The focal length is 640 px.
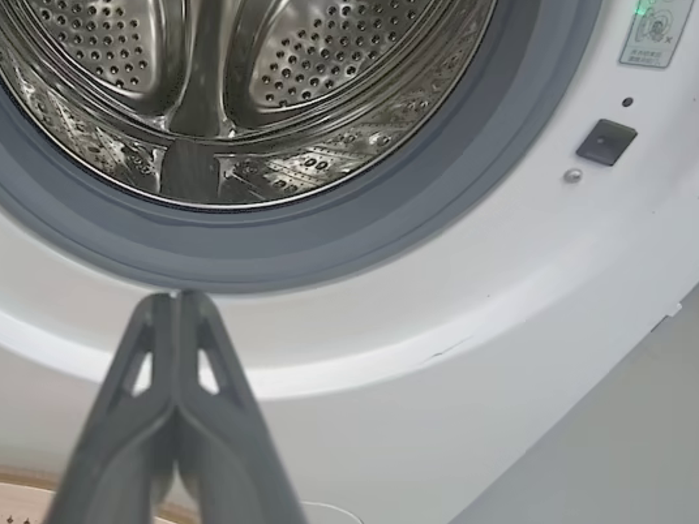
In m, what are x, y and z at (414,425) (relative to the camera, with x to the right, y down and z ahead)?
(0.044, 0.116, 0.475)

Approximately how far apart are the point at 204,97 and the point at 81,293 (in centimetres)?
39.0

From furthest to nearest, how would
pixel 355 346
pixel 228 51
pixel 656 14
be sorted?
pixel 228 51 → pixel 355 346 → pixel 656 14

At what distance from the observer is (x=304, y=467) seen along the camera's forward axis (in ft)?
1.616

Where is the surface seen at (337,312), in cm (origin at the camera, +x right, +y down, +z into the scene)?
(-0.9, 3.3, 42.6)

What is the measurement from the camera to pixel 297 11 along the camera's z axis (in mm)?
679

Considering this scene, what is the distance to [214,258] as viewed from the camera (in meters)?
0.388

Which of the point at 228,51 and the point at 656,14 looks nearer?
the point at 656,14

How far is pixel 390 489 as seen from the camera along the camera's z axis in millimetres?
527

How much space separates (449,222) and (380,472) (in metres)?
0.219

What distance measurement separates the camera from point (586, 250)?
15.93 inches

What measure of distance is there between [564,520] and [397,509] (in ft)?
1.253

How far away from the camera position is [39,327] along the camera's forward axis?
397 millimetres

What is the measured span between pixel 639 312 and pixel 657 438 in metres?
0.723

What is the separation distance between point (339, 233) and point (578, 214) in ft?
0.433

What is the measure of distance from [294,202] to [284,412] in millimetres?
148

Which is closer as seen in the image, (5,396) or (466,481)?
(5,396)

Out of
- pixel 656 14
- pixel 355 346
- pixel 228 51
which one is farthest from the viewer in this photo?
pixel 228 51

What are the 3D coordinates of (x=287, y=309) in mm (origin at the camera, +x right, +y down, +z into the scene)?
(-40, 31, 420)

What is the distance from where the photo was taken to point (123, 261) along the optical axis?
0.377 meters

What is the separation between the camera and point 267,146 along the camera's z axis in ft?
2.441

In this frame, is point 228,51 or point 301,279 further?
point 228,51

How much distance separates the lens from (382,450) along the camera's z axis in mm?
490
